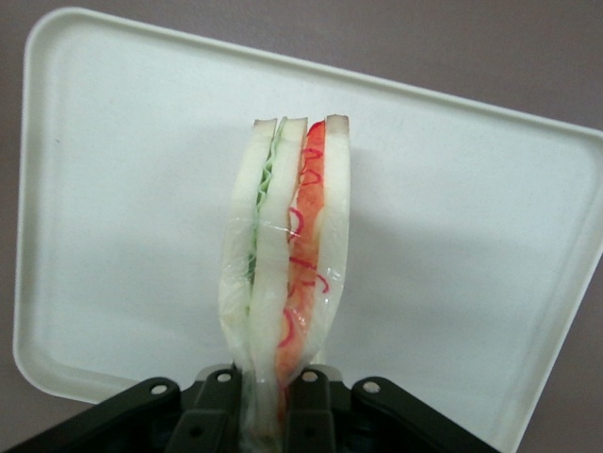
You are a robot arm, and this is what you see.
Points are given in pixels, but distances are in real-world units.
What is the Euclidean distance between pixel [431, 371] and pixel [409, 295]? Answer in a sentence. Pixel [409, 295] lies at a distance from pixel [431, 371] of about 6.3 cm.
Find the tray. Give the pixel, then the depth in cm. [123, 188], 24.8 cm
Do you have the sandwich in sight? yep
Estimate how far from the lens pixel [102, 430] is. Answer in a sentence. Pixel [102, 430] is at a depth of 9.3 cm.
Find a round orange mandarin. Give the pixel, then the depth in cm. I don't see any round orange mandarin in this image.
